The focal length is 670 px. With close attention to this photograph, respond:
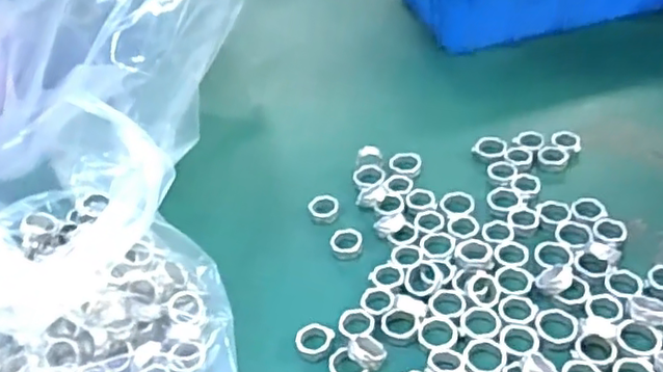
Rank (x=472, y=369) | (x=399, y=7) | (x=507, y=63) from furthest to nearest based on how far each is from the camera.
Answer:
(x=399, y=7)
(x=507, y=63)
(x=472, y=369)

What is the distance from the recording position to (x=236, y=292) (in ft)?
1.36

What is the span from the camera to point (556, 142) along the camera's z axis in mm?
490

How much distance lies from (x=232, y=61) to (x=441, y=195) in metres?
0.26

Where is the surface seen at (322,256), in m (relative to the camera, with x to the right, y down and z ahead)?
(-0.006, 0.046, 0.439)

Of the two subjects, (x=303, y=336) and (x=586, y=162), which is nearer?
(x=303, y=336)

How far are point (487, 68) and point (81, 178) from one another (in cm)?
35.3

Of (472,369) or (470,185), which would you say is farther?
(470,185)

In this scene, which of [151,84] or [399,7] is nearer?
[151,84]

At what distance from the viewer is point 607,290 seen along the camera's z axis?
0.38m

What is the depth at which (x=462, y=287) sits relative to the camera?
39.5cm

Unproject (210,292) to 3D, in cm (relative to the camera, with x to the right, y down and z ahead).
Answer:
(-7.2, 6.4, 40.0)

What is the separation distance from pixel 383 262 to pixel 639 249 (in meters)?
0.16

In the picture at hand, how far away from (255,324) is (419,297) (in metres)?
0.10

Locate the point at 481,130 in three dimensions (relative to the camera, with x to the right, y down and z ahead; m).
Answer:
(0.119, -0.044, 0.531)

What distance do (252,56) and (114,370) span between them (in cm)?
34.6

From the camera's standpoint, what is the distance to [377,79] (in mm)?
601

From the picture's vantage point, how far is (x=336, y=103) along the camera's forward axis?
22.75 inches

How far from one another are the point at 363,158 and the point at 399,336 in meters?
0.15

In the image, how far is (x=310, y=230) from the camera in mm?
458

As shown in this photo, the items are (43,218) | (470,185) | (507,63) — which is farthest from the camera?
(507,63)

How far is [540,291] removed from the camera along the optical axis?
0.39 meters

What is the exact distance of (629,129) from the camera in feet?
1.67
